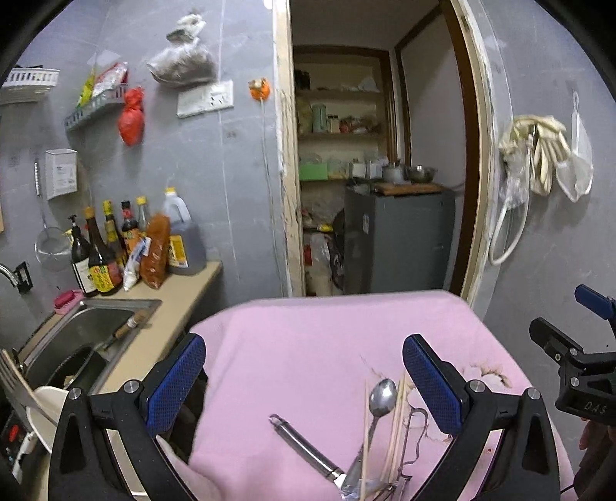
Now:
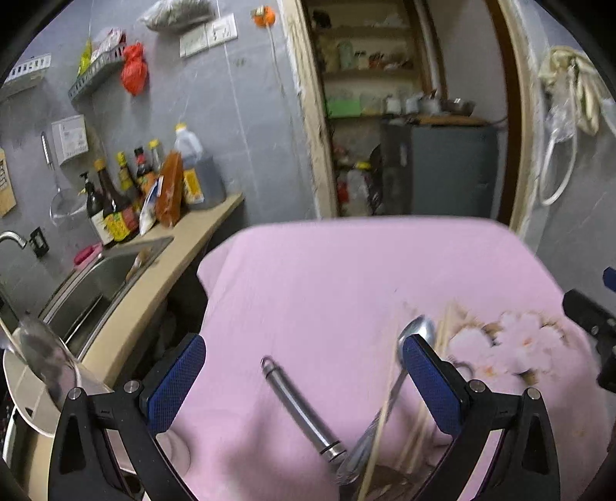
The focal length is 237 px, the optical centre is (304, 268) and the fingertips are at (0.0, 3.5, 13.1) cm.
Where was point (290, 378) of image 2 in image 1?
[295, 429]
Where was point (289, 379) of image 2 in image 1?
[294, 430]
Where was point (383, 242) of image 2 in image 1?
[354, 320]
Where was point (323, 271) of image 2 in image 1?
[309, 345]
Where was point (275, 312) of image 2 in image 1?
[274, 380]
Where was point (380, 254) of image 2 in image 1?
[352, 331]
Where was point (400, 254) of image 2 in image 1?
[368, 329]
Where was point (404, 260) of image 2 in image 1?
[371, 334]
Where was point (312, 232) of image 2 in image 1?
[300, 310]
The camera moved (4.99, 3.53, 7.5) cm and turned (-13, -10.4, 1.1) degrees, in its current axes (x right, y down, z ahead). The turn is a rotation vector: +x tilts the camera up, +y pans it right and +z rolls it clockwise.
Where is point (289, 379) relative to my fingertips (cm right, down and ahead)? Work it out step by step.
In image 1: (294, 430)
Lens distortion: large, but it mostly cancels out here
Without the rotation = (294, 430) rotated by (13, 10.4, -1.1) degrees = (338, 361)
Disparity in x = 338 − 289 = 49 px
Pixels from centre = 338 − 304 = 34 px
Depth = (focal length × move right − pixels from centre × move ahead) ÷ disparity = (237 × 4.99 − 34 × 7.5) ÷ 49 = (1182.63 − 255) ÷ 49 = 927.63 ÷ 49 = 18.9 cm
Right of the camera ≈ -1.3 cm
Down from the camera ≈ 9.7 cm
Offset = (right, down, depth) − fingertips = (-1.3, 9.7, 18.9) − (0.0, 3.5, 13.1) = (-1.3, 6.2, 5.8) cm
Would closing now pinch that exact spot? no
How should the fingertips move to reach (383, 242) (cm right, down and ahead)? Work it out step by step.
In image 1: (354, 320)
Lens distortion: too large to triangulate
Estimated depth ≈ 31.7 cm
Right of the camera ≈ 11.1 cm
Down from the camera ≈ -3.6 cm
Offset = (right, down, depth) − fingertips = (11.1, -3.6, 31.7) − (0.0, 3.5, 13.1) = (11.1, -7.1, 18.6) cm
Would closing now pinch that exact spot? no
